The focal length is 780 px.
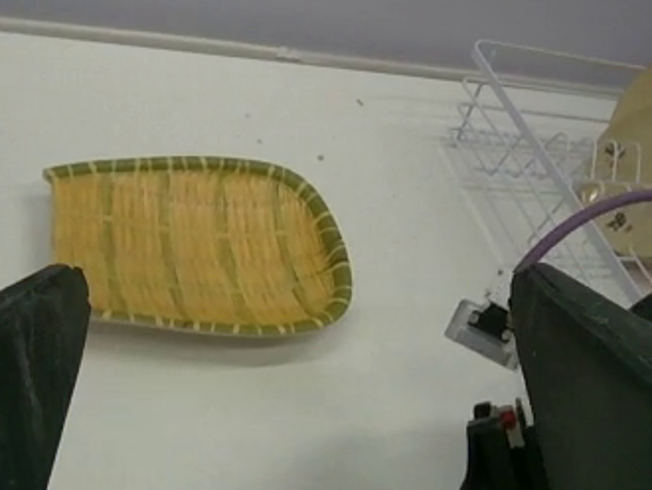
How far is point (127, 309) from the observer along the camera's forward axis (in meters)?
0.482

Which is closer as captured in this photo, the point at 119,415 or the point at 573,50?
the point at 119,415

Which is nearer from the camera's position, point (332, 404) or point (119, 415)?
point (119, 415)

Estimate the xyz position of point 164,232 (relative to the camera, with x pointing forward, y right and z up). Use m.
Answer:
(0.556, -0.115, 0.010)

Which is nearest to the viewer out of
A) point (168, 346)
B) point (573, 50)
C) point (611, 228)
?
point (168, 346)

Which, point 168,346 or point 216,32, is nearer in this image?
point 168,346

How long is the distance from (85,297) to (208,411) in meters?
0.342

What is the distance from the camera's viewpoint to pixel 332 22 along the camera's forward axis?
0.820 meters

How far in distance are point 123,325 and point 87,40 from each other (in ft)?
1.088

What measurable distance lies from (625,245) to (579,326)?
641mm

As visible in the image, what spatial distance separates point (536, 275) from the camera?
0.139m

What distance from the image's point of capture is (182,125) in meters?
0.663

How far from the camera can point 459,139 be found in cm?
79.6

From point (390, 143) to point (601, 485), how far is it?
0.656 meters

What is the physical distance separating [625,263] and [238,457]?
0.448m

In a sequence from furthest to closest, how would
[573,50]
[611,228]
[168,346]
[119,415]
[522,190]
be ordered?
[573,50]
[522,190]
[611,228]
[168,346]
[119,415]

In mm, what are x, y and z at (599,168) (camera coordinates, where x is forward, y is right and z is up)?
(770, 275, 77)

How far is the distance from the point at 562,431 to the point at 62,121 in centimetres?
56.7

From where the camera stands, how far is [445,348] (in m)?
0.587

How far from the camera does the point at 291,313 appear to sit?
534mm

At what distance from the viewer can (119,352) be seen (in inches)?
19.28

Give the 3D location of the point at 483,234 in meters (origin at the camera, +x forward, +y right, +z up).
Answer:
(0.700, 0.142, 0.011)

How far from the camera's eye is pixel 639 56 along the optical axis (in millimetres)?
996
